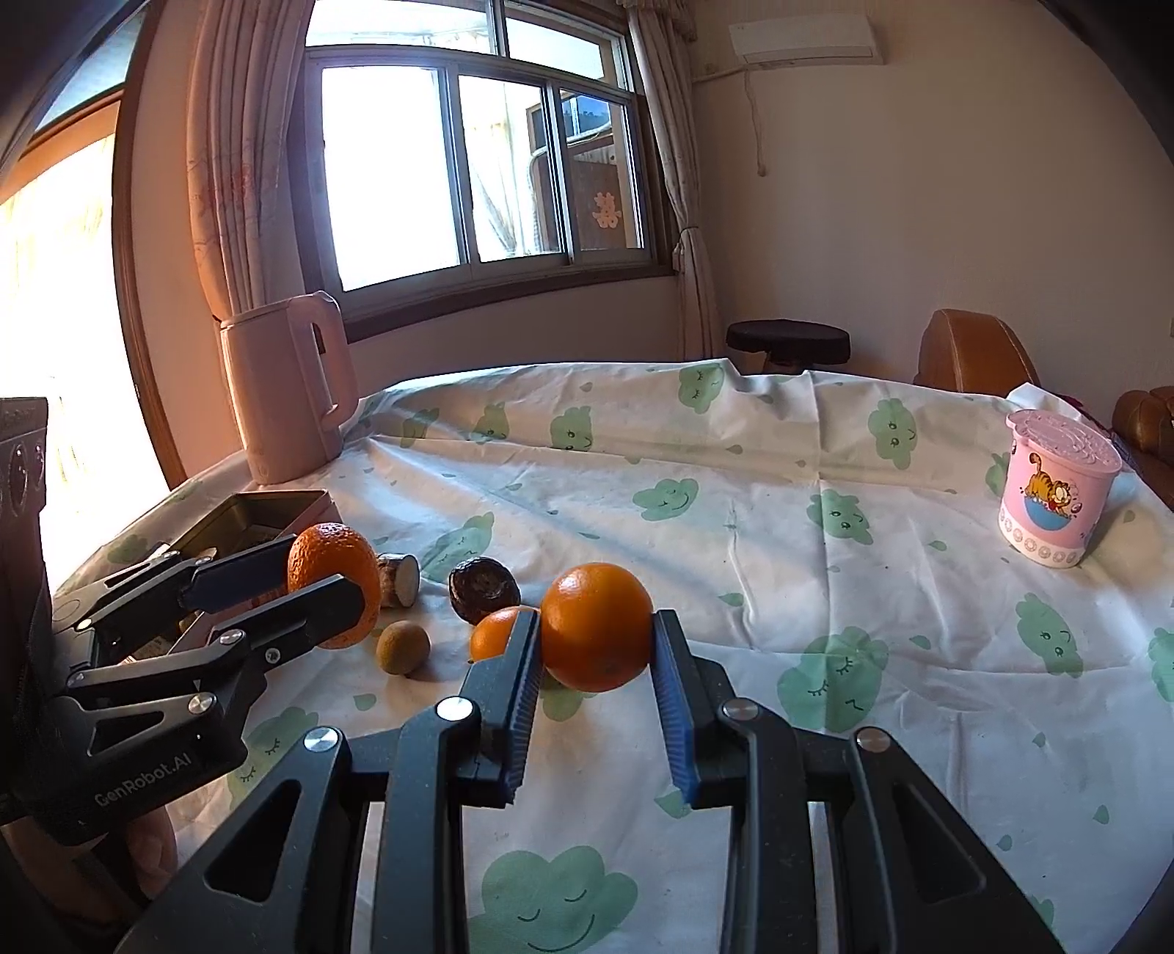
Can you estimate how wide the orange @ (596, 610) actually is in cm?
The real width of the orange @ (596, 610) is roughly 2.9 centimeters.
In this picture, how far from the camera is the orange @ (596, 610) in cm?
The camera is separated from the orange @ (596, 610) by 11.0 centimeters.
